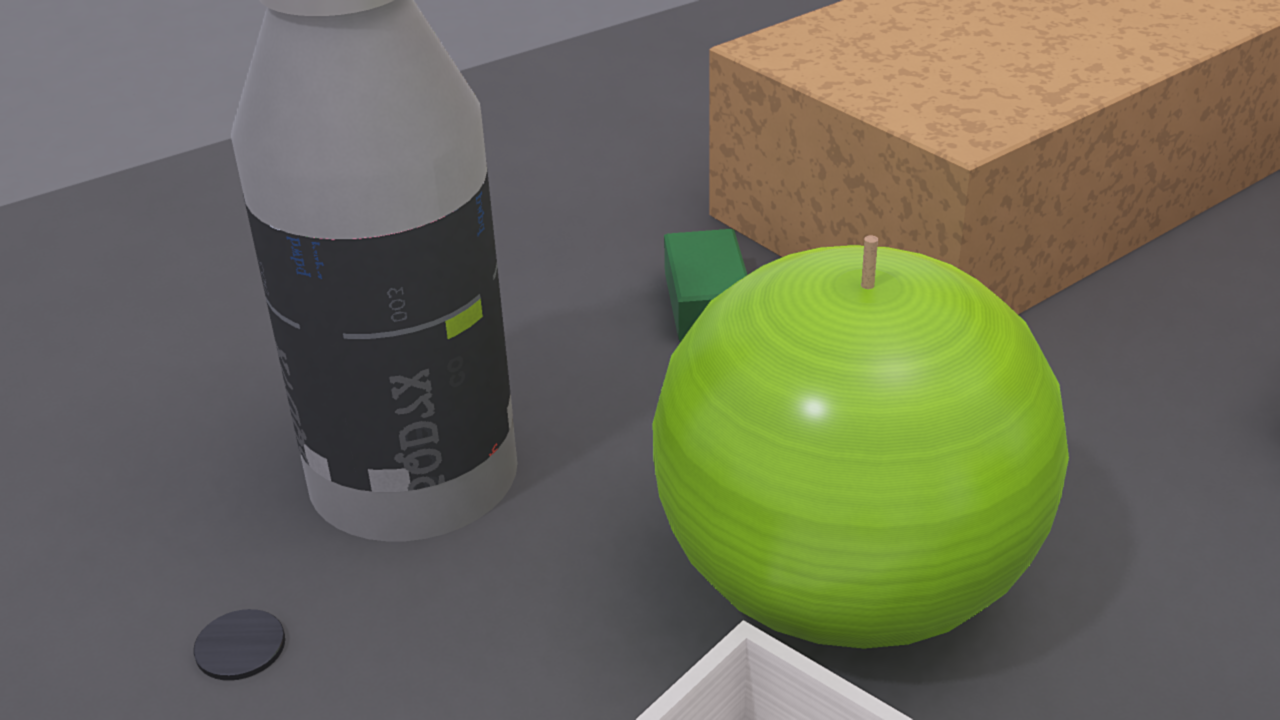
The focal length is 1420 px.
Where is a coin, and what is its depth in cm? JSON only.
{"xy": [239, 644], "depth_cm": 29.9}
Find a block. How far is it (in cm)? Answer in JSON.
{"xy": [699, 271], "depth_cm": 39.0}
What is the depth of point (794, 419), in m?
0.254
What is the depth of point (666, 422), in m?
0.277
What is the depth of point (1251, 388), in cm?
36.4
